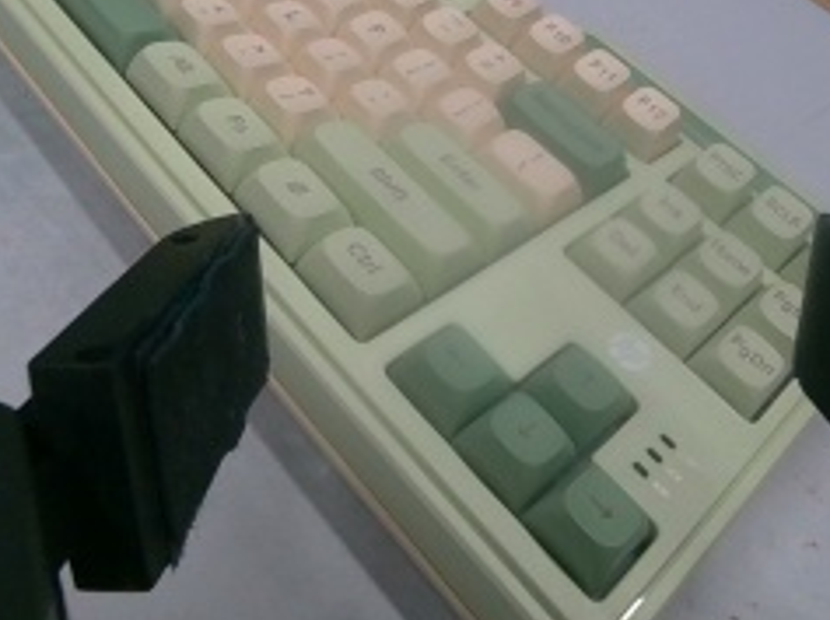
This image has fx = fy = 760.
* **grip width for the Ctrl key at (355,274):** 2.2 cm
